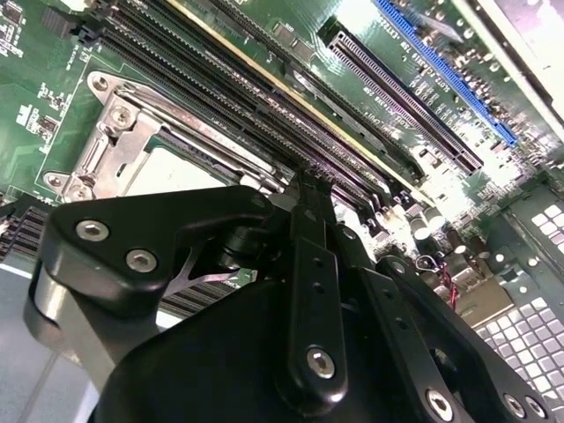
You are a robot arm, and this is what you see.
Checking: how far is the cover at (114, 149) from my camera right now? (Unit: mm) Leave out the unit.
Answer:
144
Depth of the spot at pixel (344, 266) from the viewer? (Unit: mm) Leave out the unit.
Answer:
109
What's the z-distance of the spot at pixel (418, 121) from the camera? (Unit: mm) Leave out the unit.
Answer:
138
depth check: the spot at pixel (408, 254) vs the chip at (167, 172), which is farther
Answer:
spot at pixel (408, 254)
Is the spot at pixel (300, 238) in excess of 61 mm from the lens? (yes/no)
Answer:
Yes.
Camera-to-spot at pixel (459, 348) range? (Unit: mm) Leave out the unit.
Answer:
92
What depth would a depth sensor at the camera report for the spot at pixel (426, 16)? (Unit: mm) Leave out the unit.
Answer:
85
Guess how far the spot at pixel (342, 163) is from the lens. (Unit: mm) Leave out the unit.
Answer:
157
